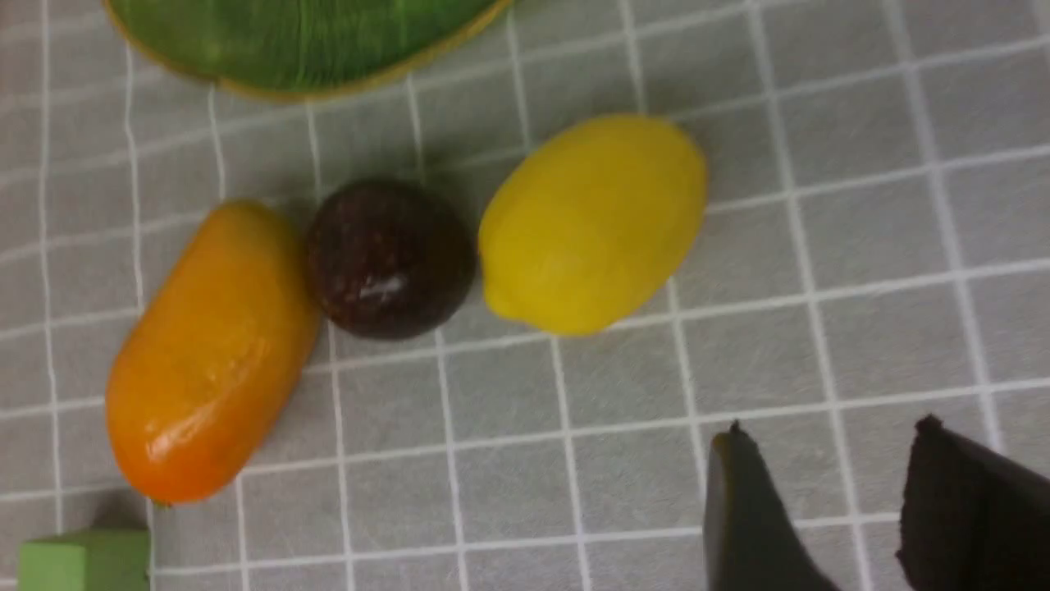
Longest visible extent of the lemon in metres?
0.09m.
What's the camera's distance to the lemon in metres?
0.24m.
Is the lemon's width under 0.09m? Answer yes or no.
Yes.
